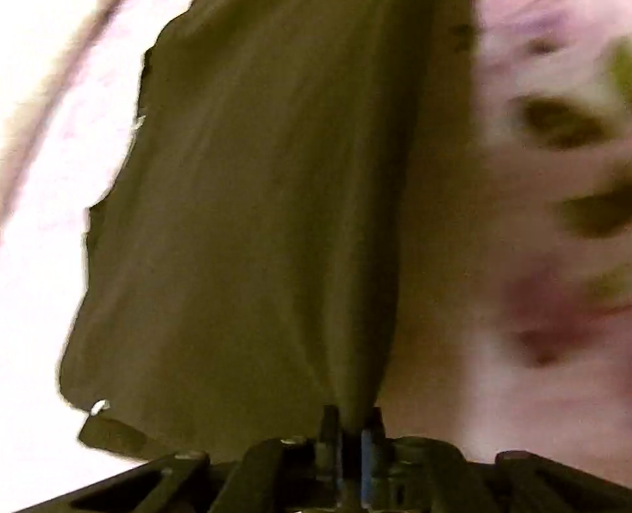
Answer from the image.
The spot at pixel 500,398 — depth in centimeters? Format: JSON
Answer: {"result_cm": 19.8}
The spot at pixel 52,28 — depth in centimeters? Format: JSON
Answer: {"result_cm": 52.5}
The spot at pixel 507,158 — depth in centimeters? Format: JSON
Answer: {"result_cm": 23.4}
The spot at pixel 535,264 — depth in centimeters? Format: JSON
Answer: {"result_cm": 20.9}
The spot at pixel 454,284 — depth in centimeters? Format: JSON
Answer: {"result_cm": 22.5}
The spot at pixel 559,424 — depth in centimeters? Format: JSON
Answer: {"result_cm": 18.2}
I want to know how far the spot at pixel 430,400 is from the camera. (Unit: centimeters) Format: JSON
Answer: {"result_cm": 21.2}
Kindly provide the distance between the spot at pixel 507,158 and the spot at pixel 454,284. (Unit: centimeters) Format: JSON
Answer: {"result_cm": 7.4}
